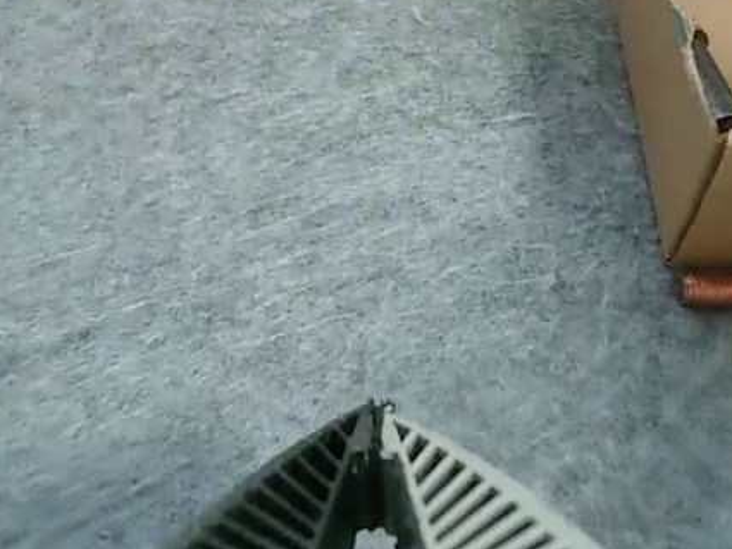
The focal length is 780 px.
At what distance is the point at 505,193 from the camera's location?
0.232 metres

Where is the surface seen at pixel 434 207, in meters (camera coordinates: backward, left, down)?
(-0.231, -0.021, -0.020)

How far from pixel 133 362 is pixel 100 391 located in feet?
0.036

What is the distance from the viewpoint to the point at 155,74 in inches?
10.71

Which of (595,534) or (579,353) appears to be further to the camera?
(579,353)

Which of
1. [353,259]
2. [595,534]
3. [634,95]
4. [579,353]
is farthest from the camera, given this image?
[634,95]

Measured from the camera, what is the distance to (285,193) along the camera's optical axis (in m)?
0.239

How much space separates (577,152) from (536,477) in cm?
10.6

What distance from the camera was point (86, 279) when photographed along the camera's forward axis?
22.7 centimetres

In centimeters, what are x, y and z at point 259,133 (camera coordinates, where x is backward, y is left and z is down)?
(-25.3, 3.4, -4.5)

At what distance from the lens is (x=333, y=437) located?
124 mm

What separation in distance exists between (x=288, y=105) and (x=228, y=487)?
0.419 feet

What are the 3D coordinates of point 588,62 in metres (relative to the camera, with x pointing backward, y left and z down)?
(-0.260, -0.075, -0.071)

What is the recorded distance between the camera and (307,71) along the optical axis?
26.8 centimetres

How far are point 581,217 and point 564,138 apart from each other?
1.24 inches

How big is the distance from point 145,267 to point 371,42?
0.366 ft

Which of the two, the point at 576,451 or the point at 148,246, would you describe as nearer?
the point at 576,451

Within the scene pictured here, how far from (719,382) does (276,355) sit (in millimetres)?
115

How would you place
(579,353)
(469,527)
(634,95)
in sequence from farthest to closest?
(634,95)
(579,353)
(469,527)

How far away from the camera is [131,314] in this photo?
0.719 feet

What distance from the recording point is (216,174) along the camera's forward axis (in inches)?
9.64

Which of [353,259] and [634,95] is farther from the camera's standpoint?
[634,95]

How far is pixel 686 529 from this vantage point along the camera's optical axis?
173 millimetres
